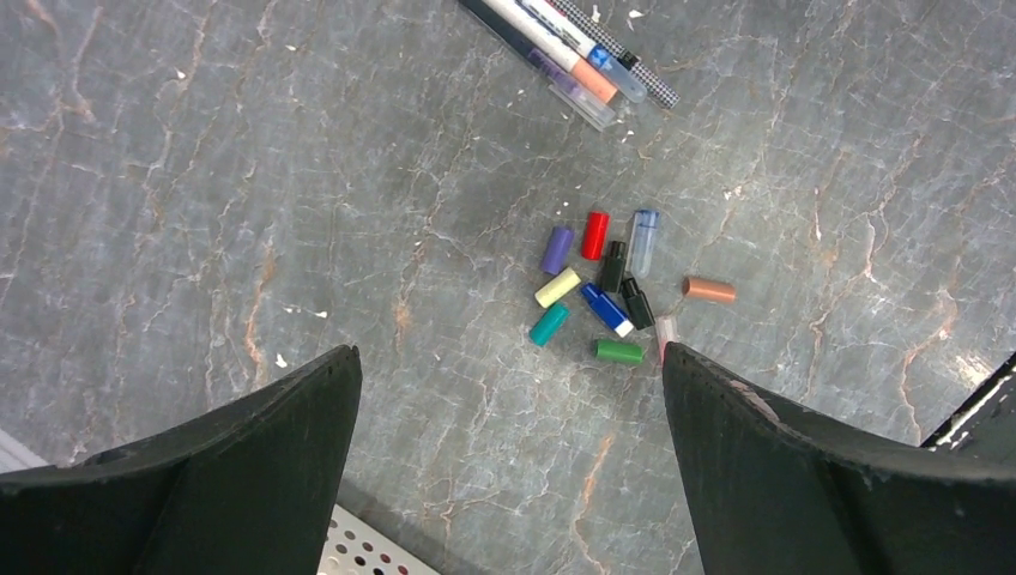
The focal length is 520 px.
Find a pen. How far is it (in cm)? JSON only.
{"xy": [548, 38], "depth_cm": 32.2}
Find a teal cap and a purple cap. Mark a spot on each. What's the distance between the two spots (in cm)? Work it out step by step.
Teal cap: pixel (544, 328), depth ≈ 34.3 cm
Purple cap: pixel (558, 244), depth ≈ 33.5 cm
Offset in the image plane ≈ 5.5 cm
Depth offset = 34.3 − 33.5 = 0.8 cm
Straight-line distance = √(offset in the image plane² + depth offset²) = √(5.5² + 0.8²) = 5.6 cm
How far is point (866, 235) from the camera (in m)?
0.331
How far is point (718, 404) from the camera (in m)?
0.106
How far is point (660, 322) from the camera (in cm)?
33.8
